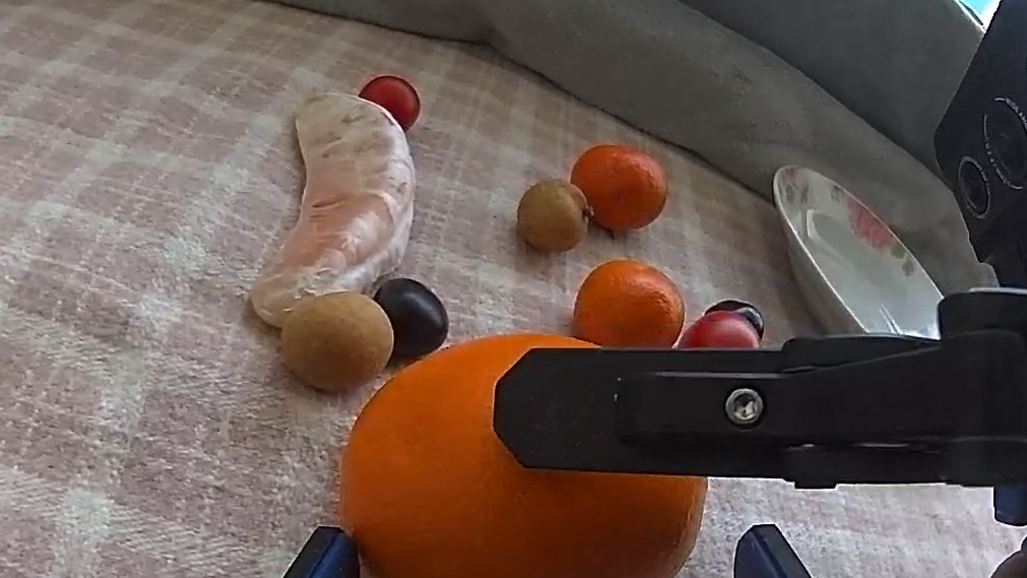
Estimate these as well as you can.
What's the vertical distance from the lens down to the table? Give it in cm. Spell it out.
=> thirteen centimetres
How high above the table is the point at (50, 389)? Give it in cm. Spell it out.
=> zero centimetres
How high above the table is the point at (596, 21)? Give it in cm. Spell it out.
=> five centimetres
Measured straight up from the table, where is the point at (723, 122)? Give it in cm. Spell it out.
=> three centimetres
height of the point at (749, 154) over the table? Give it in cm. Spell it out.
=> two centimetres
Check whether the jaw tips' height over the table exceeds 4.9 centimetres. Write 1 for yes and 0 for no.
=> 0
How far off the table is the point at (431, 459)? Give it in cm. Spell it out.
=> five centimetres
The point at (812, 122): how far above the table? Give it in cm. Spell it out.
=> six centimetres
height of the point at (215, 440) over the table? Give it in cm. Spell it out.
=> zero centimetres
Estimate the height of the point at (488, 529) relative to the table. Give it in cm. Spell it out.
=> five centimetres
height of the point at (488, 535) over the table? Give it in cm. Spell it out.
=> five centimetres
